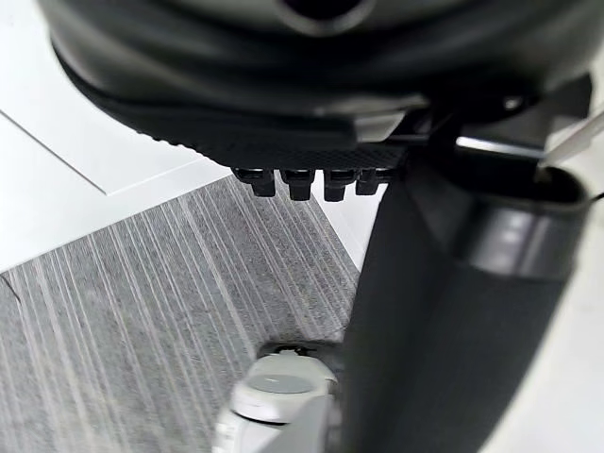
Operator: Find the depth of pixel [120, 315]. Report lengths in centimeters.
Robot: 57 centimetres
Operator: How much distance lies between pixel [175, 98] and pixel [120, 315], point to point in centimeters?
Robot: 66 centimetres
Operator: Judge whether pixel [61, 344] lies more than 120 centimetres away from the camera.
Robot: no
Operator: How far is it from pixel [305, 304] over to pixel [58, 203] in centimeters?
Robot: 50 centimetres
